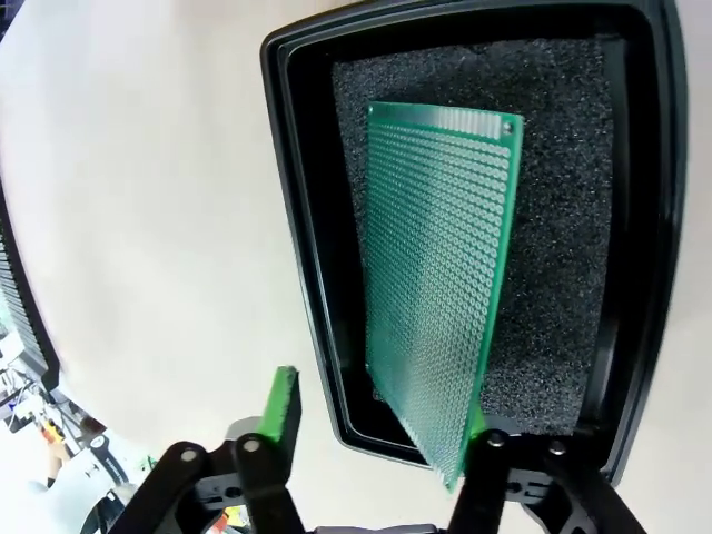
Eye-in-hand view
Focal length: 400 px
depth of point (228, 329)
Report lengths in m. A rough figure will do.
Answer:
approximately 0.25m
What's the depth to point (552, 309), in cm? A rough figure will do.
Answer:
approximately 14cm
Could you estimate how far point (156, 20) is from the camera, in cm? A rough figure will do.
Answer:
approximately 18cm
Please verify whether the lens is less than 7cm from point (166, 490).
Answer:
no
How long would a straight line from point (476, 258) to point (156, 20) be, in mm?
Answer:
approximately 223mm
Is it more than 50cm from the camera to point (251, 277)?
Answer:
no
